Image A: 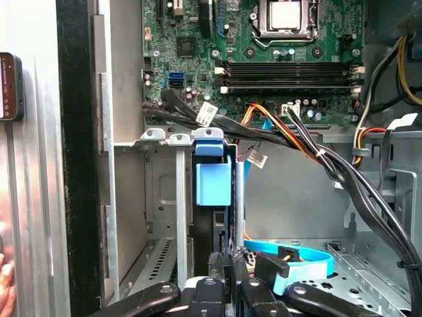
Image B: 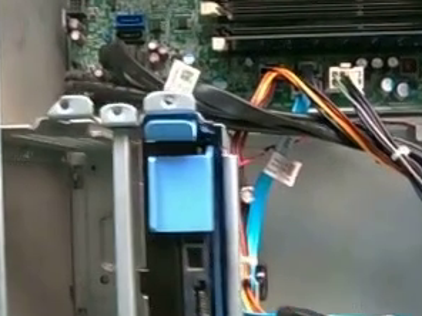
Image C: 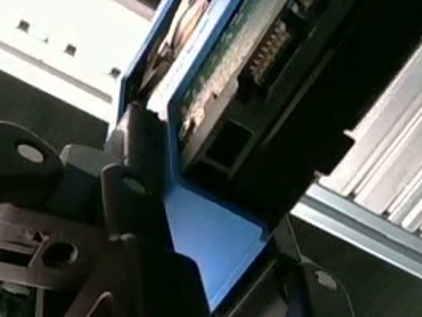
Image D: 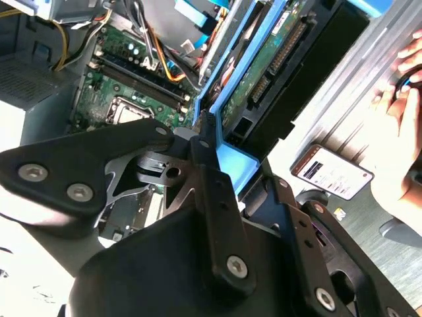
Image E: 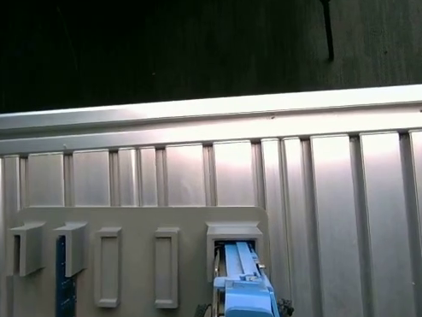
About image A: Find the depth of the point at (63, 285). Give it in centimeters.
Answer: 33.5cm
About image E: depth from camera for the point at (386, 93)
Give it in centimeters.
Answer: 27.7cm
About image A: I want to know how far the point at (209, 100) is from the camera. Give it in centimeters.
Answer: 29.3cm
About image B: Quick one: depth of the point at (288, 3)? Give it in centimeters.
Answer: 32.9cm
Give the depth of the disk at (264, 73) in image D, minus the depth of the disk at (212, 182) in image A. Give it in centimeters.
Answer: -4.1cm
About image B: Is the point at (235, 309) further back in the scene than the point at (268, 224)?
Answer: nope
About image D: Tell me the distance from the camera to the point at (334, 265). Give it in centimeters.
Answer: 9.7cm
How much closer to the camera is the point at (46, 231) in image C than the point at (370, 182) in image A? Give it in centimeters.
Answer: 12.4cm
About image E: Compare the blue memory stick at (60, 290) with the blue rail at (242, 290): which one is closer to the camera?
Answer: the blue rail
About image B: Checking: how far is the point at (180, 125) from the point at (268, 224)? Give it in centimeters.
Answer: 17.5cm
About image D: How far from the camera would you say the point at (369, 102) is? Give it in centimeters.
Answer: 44.7cm
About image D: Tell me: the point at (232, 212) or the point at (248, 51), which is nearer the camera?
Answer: the point at (232, 212)
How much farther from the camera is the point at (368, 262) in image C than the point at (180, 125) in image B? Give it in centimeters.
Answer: 142.5cm
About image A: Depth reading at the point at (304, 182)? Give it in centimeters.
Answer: 32.0cm
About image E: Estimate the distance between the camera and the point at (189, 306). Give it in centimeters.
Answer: 26.3cm
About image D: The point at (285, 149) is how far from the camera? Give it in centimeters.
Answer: 49.3cm
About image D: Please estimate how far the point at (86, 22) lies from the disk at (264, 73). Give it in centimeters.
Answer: 28.7cm
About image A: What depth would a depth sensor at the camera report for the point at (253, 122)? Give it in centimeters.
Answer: 29.6cm
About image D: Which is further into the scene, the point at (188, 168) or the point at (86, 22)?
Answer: the point at (86, 22)
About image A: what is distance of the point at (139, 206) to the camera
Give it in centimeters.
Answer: 28.4cm
